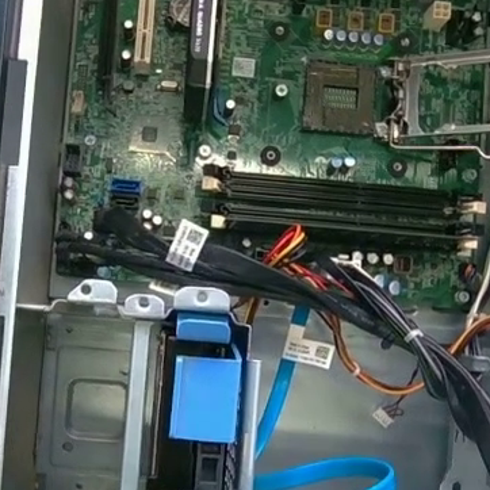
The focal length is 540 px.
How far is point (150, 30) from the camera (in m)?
0.301
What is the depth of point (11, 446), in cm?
25.5
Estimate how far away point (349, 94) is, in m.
0.314
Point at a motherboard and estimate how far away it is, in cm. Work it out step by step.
Pixel: (248, 107)
Edges: (66, 107), (480, 145)
Apparent size = sqrt((480 - 66)^2 + (145 - 107)^2) = 416 px
Real size ≈ 23.6 cm
Depth = focal length * real size / apparent size = 540 * 23.6 / 416 = 30.6 cm
